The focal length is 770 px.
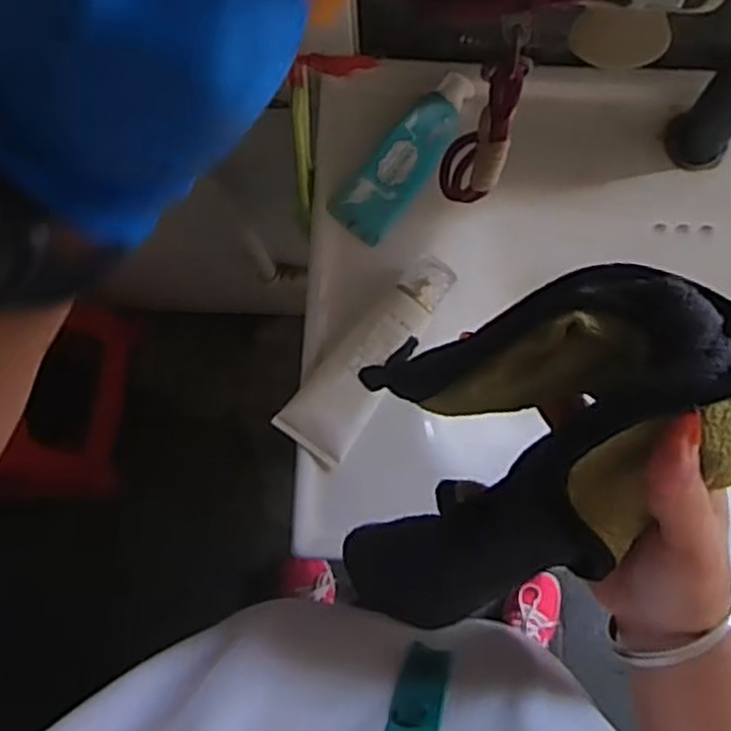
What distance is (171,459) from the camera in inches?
54.32

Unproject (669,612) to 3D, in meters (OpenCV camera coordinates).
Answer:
(0.118, 0.096, 0.300)

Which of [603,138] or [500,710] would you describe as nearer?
[500,710]

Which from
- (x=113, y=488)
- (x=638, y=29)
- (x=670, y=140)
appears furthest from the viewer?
(x=113, y=488)

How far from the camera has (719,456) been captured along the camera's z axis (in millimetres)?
261

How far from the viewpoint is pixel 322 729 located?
1.007 ft

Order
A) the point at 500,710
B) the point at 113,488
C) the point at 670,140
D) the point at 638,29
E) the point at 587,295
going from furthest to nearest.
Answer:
the point at 113,488 → the point at 670,140 → the point at 638,29 → the point at 500,710 → the point at 587,295

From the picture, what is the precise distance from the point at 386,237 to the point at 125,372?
0.846 metres

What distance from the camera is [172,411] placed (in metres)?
1.377

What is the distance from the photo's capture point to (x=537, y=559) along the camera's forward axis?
309 mm

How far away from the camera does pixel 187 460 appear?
139.3 centimetres

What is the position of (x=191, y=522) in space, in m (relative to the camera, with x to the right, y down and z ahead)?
(-0.315, 0.284, 1.394)

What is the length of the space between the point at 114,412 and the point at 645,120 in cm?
100.8

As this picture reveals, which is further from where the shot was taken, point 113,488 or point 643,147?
point 113,488

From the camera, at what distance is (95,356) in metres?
1.310

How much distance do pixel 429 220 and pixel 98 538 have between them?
3.137 ft

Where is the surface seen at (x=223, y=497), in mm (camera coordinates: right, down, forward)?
(-260, 244, 1414)

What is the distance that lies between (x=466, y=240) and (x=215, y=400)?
0.883 meters

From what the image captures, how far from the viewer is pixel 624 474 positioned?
0.268 m

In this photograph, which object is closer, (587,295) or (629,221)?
(587,295)

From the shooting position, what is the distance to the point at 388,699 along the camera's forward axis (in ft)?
1.083

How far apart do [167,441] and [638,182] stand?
3.253ft

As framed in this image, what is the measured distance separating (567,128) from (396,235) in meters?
0.159
